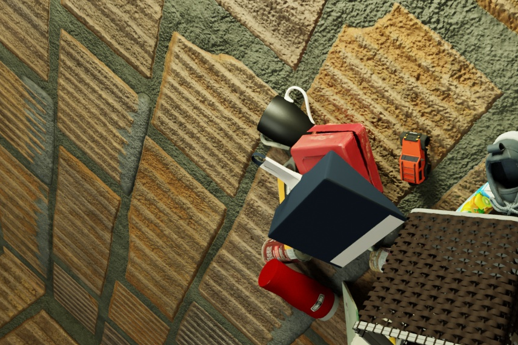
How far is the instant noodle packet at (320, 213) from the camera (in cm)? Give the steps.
Opposite edges: (359, 174), (296, 249)
Real size across the line of sight ≈ 20.7 cm
Size in pixels = √((359 - 296)² + (249 - 174)²) = 98 px
Focal length ≈ 560 px
Depth = focal length · real size / size in pixels = 560 · 20.7 / 98 = 118.3 cm
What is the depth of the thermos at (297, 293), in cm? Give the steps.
Opposite edges: (261, 270), (336, 311)
Real size across the line of sight ≈ 21.2 cm
Size in pixels = √((336 - 261)² + (311 - 270)²) = 85 px
Depth = focal length · real size / size in pixels = 560 · 21.2 / 85 = 139.7 cm
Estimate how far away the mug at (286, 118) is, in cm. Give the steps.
Opposite edges: (261, 141), (307, 97)
Real size across the line of sight ≈ 12.7 cm
Size in pixels = √((307 - 261)² + (141 - 97)²) = 64 px
Depth = focal length · real size / size in pixels = 560 · 12.7 / 64 = 111.1 cm
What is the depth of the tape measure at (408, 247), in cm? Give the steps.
Opposite edges: (392, 249), (421, 252)
Real size across the line of sight ≈ 6.1 cm
Size in pixels = √((421 - 392)² + (252 - 249)²) = 29 px
Depth = focal length · real size / size in pixels = 560 · 6.1 / 29 = 117.8 cm
